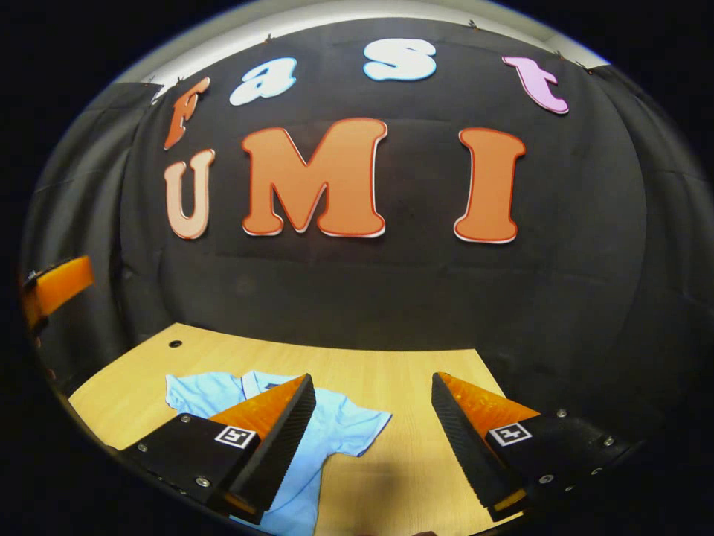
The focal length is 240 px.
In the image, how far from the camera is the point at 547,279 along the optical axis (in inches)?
20.08

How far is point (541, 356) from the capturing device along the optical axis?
1.673 ft

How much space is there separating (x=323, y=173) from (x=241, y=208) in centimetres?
24.7

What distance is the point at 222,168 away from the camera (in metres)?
0.54

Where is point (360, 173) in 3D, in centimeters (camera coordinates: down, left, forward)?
(-24.3, -0.5, 50.1)

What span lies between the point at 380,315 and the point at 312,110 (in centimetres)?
63.1

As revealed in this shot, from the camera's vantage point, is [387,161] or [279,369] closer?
[387,161]

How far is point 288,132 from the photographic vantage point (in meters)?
0.49

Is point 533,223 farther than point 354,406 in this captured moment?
Yes

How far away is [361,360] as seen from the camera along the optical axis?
0.60 m

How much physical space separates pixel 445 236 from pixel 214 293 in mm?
687

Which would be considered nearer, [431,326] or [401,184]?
[401,184]

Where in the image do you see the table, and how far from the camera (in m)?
(412, 372), 0.538 m

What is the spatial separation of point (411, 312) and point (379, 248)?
0.689 ft

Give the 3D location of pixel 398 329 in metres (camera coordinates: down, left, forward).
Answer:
(0.190, -0.112, 0.624)

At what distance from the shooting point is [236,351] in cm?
60.7

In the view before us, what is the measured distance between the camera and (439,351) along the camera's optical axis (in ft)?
2.06

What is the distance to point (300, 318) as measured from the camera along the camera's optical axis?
64.7 cm
